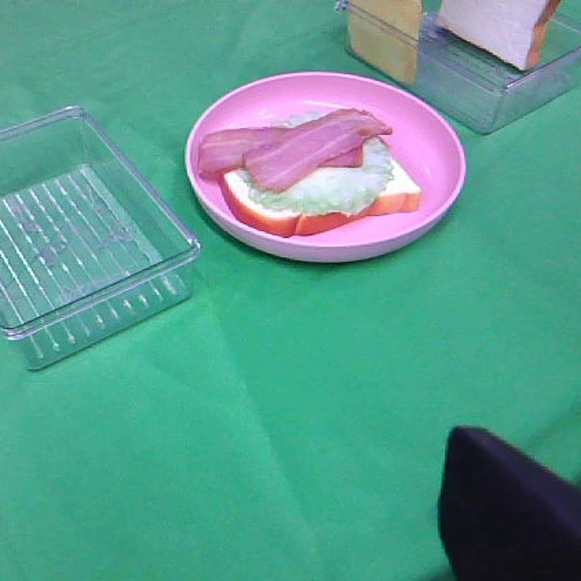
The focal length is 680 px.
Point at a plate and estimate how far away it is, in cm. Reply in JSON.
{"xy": [424, 143], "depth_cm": 54.6}
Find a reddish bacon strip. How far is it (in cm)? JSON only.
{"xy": [302, 150], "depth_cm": 51.6}
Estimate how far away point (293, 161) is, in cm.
51.1
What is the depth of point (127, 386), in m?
0.42
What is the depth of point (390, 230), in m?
0.49
